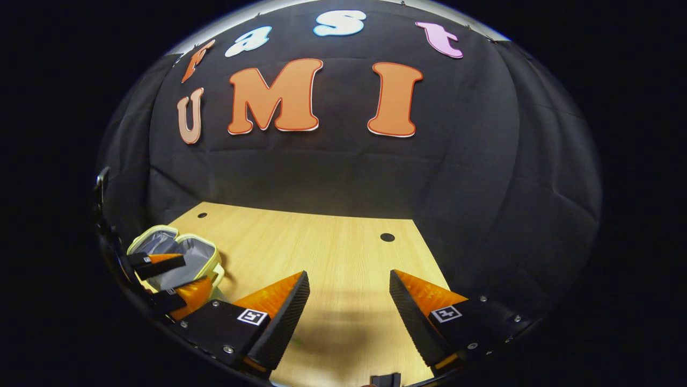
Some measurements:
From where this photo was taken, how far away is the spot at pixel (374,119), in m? about 0.489m
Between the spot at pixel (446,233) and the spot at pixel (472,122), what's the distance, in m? about 0.527m
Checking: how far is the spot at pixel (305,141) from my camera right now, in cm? about 53.9cm
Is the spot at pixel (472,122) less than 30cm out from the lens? no
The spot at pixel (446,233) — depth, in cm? about 64.0cm
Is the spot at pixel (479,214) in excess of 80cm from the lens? no
